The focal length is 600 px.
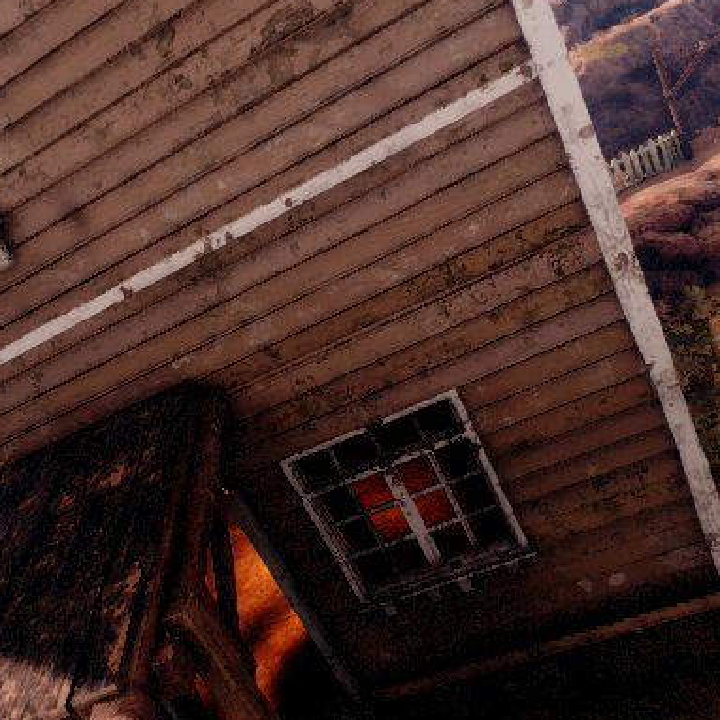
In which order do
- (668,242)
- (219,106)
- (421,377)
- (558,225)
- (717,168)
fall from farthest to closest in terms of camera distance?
(717,168), (668,242), (421,377), (558,225), (219,106)

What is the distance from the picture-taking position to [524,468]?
4601 millimetres

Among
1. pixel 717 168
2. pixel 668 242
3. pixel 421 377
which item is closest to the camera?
pixel 421 377

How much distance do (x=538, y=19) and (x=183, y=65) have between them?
6.78 feet

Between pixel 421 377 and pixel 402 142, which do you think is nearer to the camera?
pixel 402 142

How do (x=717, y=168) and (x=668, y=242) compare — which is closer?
(x=668, y=242)

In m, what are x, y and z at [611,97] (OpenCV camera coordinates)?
(7.70, -8.22, 20.21)

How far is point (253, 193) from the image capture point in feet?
12.8

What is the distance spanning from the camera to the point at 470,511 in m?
4.82

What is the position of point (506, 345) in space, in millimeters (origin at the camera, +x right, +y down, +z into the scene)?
(964, -92, 4276)

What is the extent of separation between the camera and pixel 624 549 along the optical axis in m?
4.87

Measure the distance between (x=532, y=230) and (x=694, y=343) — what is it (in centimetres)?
712

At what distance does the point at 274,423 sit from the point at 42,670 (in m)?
2.24

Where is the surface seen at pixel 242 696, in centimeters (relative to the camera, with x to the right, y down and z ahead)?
(-60, 168, 293)

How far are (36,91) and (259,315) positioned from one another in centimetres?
201

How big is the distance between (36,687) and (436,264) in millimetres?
3237

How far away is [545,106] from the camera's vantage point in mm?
3763

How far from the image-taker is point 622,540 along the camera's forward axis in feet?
15.8

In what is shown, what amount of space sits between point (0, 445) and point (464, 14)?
446 cm

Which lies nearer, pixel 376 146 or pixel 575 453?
pixel 376 146

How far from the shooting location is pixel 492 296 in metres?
4.14

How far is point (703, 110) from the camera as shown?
64.1 feet

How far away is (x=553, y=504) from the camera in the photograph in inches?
186
